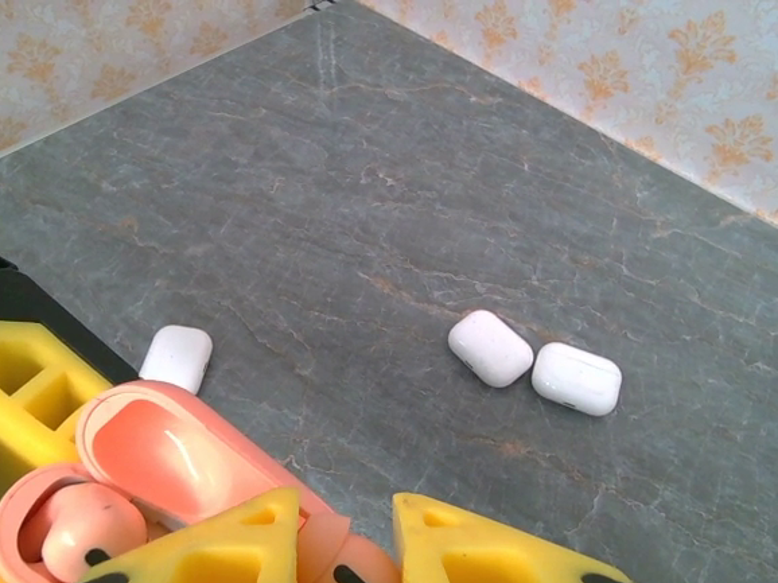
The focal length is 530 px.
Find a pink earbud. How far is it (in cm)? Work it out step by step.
Location: (85, 525)
Edge pixels: (25, 559), (128, 501)
Size in pixels = sqrt((128 - 25)^2 + (559 - 501)^2) = 118 px
Actual size ≈ 1.9 cm
Distance from the camera = focal length * actual size / size in pixels = 530 * 1.9 / 118 = 8.5 cm
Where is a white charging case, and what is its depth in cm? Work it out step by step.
Location: (579, 380)
Edge pixels: (534, 364), (618, 393)
Size in pixels = sqrt((618 - 534)^2 + (393 - 364)^2) = 89 px
Actual size ≈ 5.9 cm
Distance from the camera = focal length * actual size / size in pixels = 530 * 5.9 / 89 = 35.1 cm
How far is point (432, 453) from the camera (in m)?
0.360
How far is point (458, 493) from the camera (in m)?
0.345
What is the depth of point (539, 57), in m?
0.582
